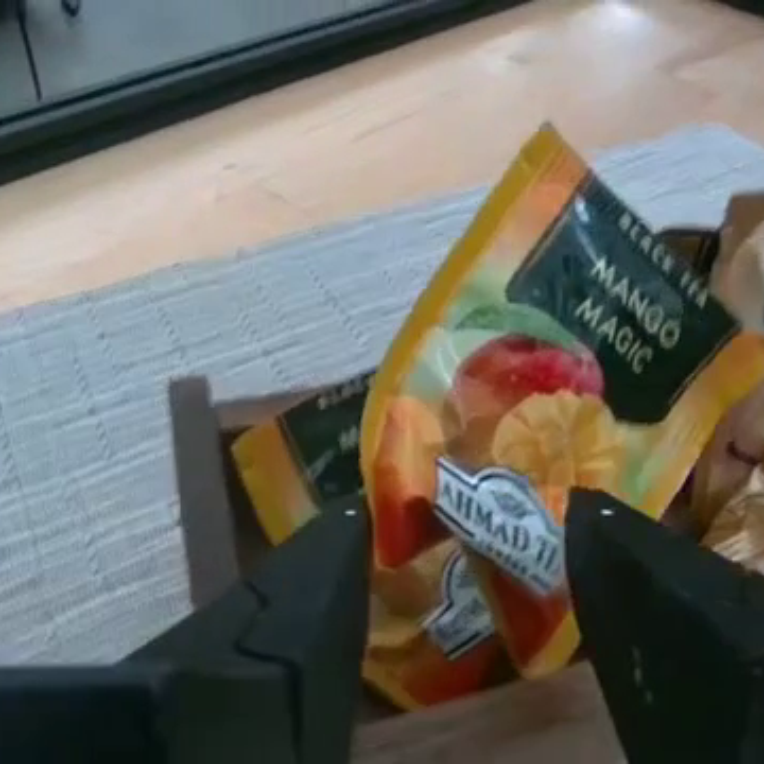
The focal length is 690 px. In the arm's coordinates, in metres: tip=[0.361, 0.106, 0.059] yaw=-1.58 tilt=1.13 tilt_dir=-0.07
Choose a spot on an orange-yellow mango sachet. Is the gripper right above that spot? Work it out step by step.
Orange-yellow mango sachet: pixel (531, 455)
Spot straight below the gripper: (461, 508)
Offset right in the image: about 0.009 m
Offset up in the image: about 0.003 m
Image right, in the arm's axes = (cos(yaw), sin(yaw)) = (cos(-1.58), sin(-1.58)) = (-0.009, -1.000)
Image up, in the arm's axes = (-sin(yaw), cos(yaw)) = (1.000, -0.009)
Move = offset right * image right + offset up * image up = 0.009 * (-0.009, -1.000) + 0.003 * (1.000, -0.009) = (0.003, -0.009) m
New position = tip + move = (0.361, 0.106) + (0.003, -0.009) = (0.364, 0.097) m
Length of the move = sqrt(0.003^2 + (-0.009)^2) = 0.009 m
Lined up (within 0.02 m)? 0.009 < 0.02, so yes
